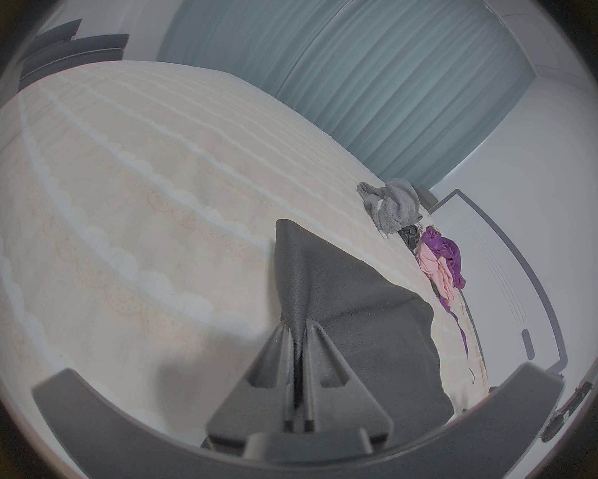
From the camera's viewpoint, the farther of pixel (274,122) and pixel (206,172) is pixel (274,122).
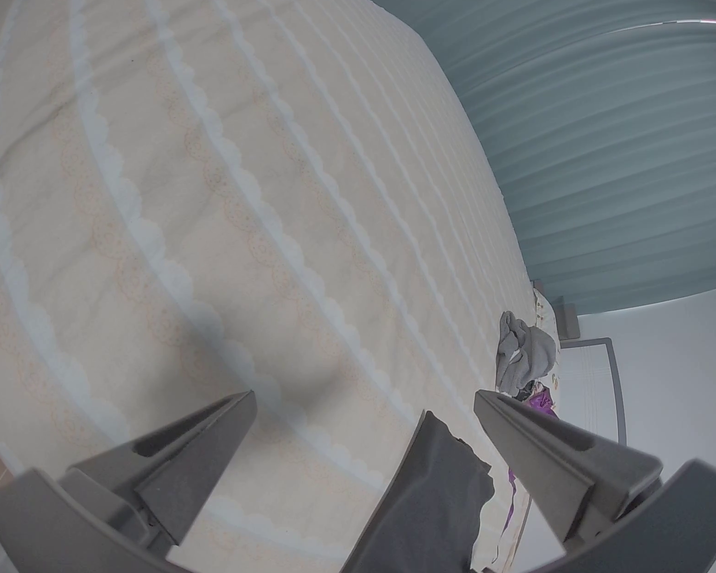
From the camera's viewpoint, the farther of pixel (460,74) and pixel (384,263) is pixel (460,74).
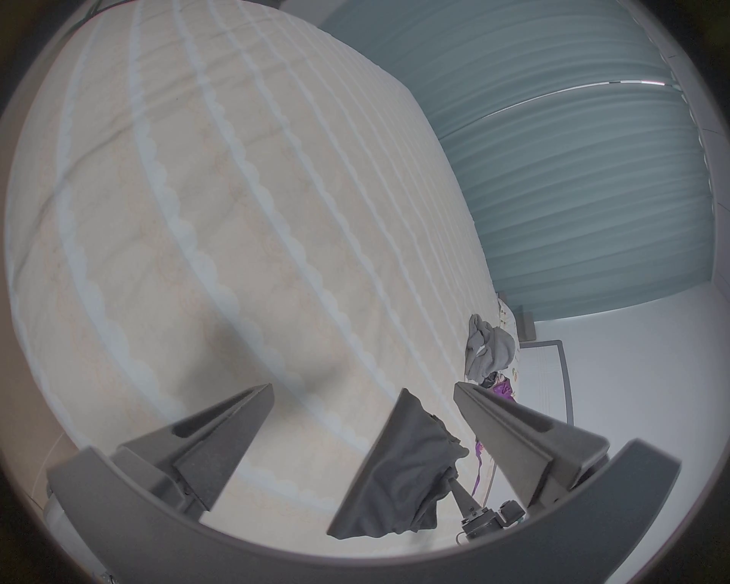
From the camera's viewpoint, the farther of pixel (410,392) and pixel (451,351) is pixel (451,351).
